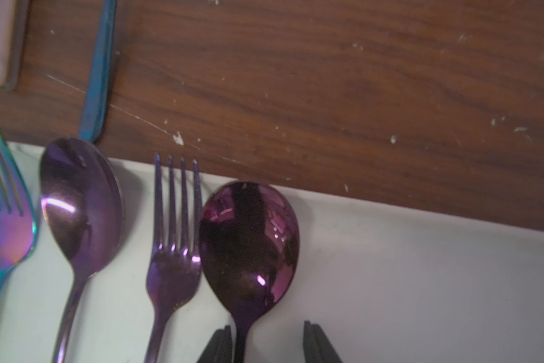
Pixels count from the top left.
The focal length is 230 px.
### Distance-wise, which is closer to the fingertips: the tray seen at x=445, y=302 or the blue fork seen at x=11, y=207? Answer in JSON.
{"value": "tray"}

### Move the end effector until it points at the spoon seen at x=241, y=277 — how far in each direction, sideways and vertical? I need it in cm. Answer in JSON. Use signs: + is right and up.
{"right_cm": -0.6, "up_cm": 2.9}

